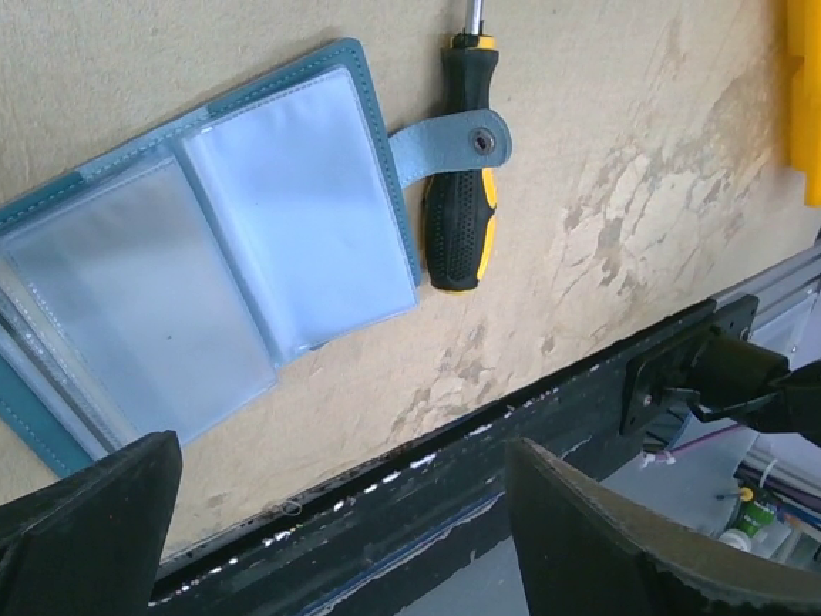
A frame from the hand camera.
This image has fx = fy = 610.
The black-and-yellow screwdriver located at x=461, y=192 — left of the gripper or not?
no
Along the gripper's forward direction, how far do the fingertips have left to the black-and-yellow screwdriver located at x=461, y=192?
13 centimeters
